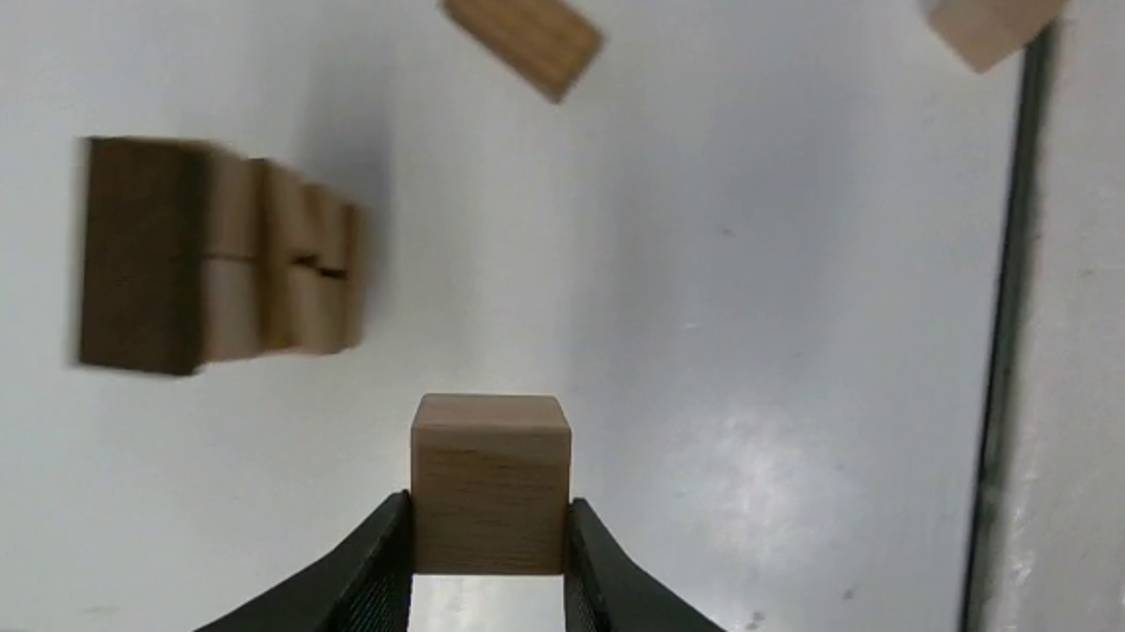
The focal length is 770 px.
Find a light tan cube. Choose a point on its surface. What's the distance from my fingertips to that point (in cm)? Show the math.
Where the fingertips would meet: pixel (489, 512), depth ≈ 14.9 cm
Light tan cube: pixel (490, 456), depth ≈ 14.6 cm
Forward = object depth − fingertip depth = 14.6 − 14.9 = -0.3 cm
Right of the fingertips ≈ 0.0 cm
Down from the fingertips ≈ -1.1 cm
Distance = √(forward² + right² + down²) = √((-0.3)² + 0.0² + (-1.1)²) = 1.1 cm
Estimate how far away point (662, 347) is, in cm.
31.9
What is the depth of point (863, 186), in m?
0.306
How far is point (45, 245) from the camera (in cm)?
33.8
